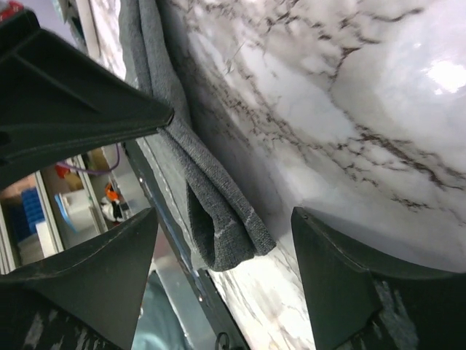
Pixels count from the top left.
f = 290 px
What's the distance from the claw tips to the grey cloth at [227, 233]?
I'd put it at 0.7 in.
